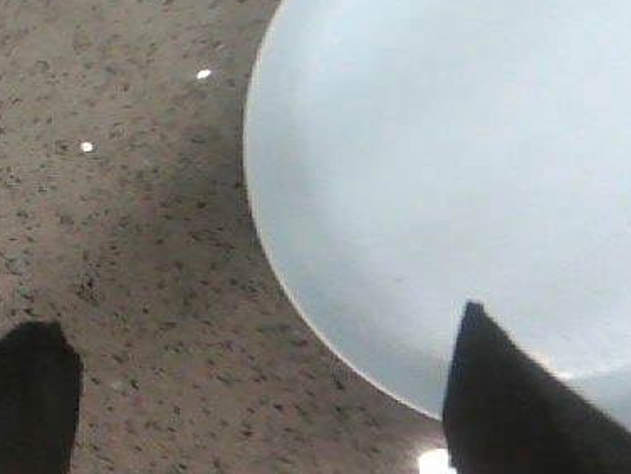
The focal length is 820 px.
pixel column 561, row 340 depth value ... 25.9 centimeters
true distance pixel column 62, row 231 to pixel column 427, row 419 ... 13.5 centimeters
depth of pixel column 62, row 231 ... 27.6 centimeters
